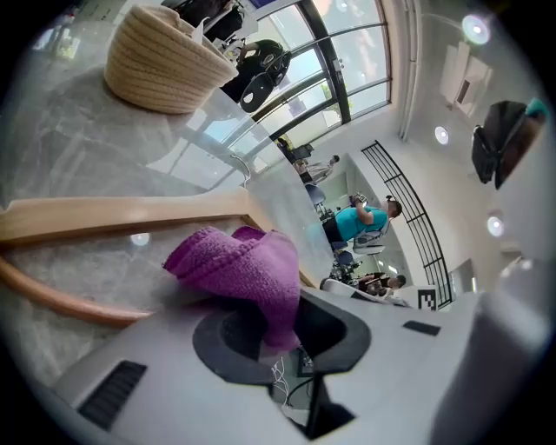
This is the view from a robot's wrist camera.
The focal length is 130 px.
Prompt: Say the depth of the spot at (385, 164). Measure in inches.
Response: About 147.5 in.

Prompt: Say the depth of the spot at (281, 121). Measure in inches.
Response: About 120.9 in.

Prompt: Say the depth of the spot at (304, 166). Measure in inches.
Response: About 156.9 in.

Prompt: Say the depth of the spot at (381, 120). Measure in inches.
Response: About 122.2 in.

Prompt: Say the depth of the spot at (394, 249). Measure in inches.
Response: About 145.6 in.

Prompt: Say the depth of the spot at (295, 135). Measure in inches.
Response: About 141.9 in.

